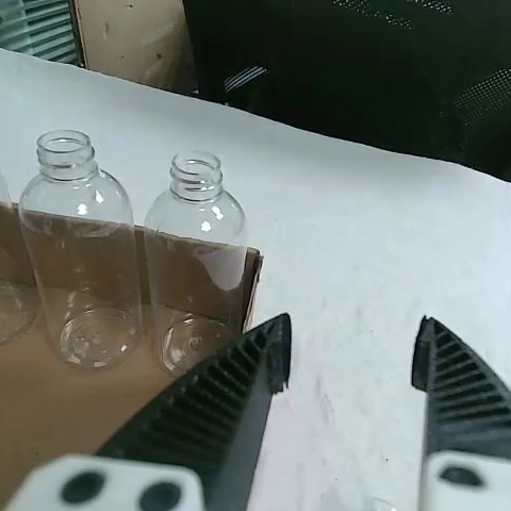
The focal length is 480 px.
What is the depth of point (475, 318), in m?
0.30
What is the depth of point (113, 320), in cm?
23.6
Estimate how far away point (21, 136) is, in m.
0.37
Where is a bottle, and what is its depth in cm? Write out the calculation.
Position in the image: (81, 245)
Edges: (31, 259), (133, 238)
Size in pixels = √((133 − 31)² + (259 − 238)²) = 104 px
Actual size ≈ 4.1 cm
Depth = focal length × actual size ÷ size in pixels = 480 × 4.1 ÷ 104 = 18.9 cm
